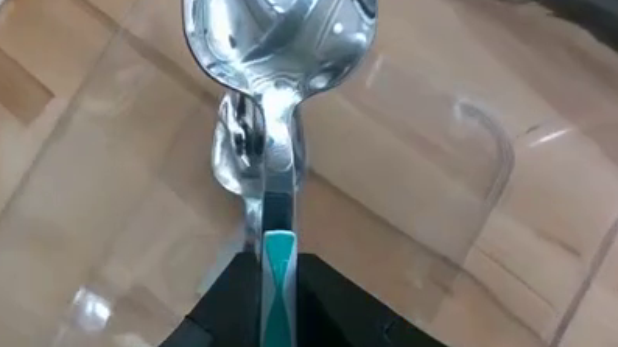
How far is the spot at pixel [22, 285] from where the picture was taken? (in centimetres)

~23.3 cm

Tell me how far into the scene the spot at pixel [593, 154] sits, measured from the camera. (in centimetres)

~25.3 cm

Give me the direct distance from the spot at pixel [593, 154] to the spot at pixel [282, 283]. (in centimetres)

~20.5 cm

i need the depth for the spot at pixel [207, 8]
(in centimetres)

~10.8 cm

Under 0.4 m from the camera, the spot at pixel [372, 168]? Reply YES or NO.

YES

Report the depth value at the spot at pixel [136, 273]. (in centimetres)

~23.6 cm

